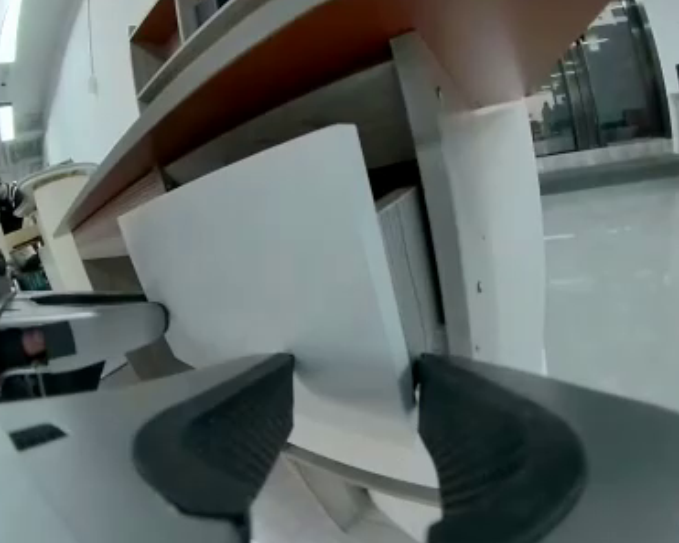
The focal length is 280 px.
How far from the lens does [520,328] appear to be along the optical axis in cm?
44.0

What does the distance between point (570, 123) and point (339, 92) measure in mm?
2827

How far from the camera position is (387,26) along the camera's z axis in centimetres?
6.1

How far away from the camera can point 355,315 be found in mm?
94

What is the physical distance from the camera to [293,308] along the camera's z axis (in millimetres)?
104

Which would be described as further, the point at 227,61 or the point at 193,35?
the point at 193,35

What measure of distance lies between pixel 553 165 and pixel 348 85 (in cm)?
275.1

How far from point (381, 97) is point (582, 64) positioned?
290.4 cm

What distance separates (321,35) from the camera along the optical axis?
0.197ft

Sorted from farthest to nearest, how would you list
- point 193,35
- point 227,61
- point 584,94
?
point 584,94
point 193,35
point 227,61

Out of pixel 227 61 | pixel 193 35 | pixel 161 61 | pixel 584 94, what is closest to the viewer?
pixel 227 61

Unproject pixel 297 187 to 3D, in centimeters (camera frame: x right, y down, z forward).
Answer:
(-1.4, -2.7, 8.7)

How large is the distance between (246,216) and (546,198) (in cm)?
239.5

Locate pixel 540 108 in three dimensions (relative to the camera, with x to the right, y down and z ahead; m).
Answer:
(1.775, -1.369, 1.808)

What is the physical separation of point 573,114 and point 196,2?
2.768 m

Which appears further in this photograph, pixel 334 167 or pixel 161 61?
pixel 161 61

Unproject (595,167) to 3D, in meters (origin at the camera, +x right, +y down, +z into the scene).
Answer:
(2.119, -0.779, 1.654)

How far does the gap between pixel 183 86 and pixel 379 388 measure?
0.129 meters

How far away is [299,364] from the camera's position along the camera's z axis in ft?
0.361

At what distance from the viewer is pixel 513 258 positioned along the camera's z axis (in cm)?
39.4

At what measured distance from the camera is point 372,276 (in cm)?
8.5

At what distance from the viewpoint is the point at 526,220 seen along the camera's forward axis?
1.196 feet
